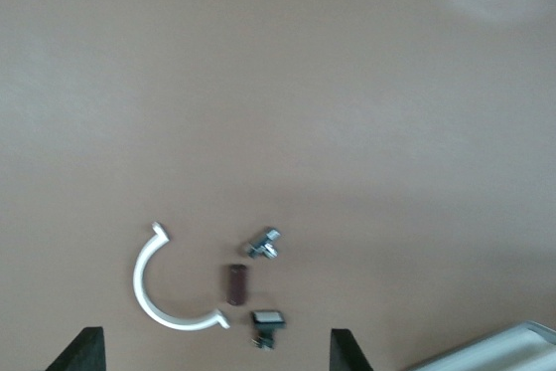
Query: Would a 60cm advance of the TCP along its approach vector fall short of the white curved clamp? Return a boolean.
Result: False
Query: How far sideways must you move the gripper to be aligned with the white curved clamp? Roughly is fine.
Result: I'd say 11cm to the left.
